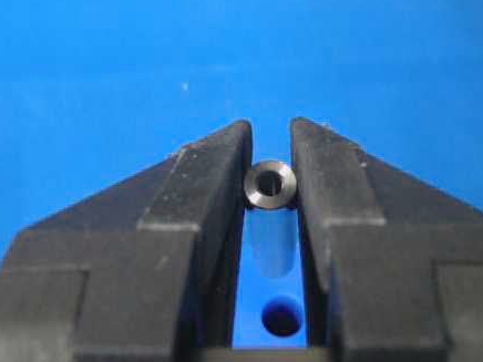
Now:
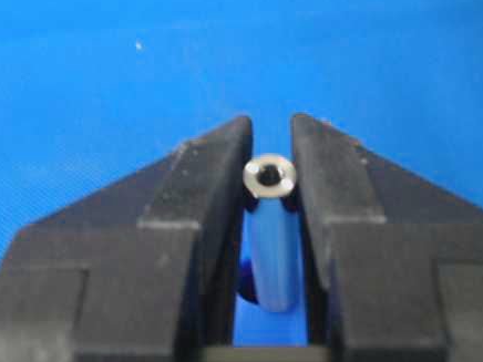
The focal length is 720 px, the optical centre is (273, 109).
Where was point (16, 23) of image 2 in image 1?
[80, 75]
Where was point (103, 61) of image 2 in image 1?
[155, 115]
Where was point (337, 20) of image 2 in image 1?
[360, 83]
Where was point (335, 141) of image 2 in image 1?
on the gripper
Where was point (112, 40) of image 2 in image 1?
[163, 95]
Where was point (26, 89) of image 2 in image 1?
[89, 138]
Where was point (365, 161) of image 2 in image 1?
on the gripper
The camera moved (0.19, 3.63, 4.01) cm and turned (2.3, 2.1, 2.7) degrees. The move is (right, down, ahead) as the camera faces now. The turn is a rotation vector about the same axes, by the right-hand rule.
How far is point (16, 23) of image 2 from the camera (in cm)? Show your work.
Match in image 1: (80, 75)
Lens distortion: small
Corrected for the turn = (80, 75) rotated by (-2.3, -2.1, -2.7) degrees = (51, 114)
Disparity in y = 114 - 23 = 91 px
Pixels from centre = 114 - 109 = 5 px
Depth = (focal length × move down - pixels from centre × move ahead) / disparity = (720 × 3.63 - 5 × 4.01) / 91 = (2613.6 - 20.05) / 91 = 2593.55 / 91 = 28.5 cm
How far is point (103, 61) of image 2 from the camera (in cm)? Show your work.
Match in image 1: (155, 115)
Lens distortion: small
Corrected for the turn = (155, 115) rotated by (-2.3, -2.1, -2.7) degrees = (129, 150)
Disparity in y = 150 - 61 = 89 px
Pixels from centre = 150 - 109 = 41 px
Depth = (focal length × move down - pixels from centre × move ahead) / disparity = (720 × 3.63 - 41 × 4.01) / 89 = (2613.6 - 164.41) / 89 = 2449.19 / 89 = 27.5 cm
